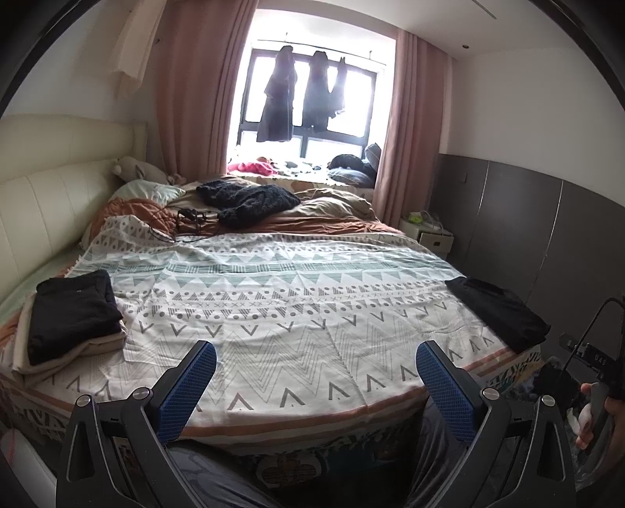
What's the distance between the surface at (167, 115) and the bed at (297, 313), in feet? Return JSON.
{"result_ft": 6.0}
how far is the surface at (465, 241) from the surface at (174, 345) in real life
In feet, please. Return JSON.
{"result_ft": 7.0}
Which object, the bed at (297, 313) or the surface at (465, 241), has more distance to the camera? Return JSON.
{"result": "surface at (465, 241)"}
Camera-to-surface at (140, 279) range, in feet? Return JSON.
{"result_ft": 1.9}
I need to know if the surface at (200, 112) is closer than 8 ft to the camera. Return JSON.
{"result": true}
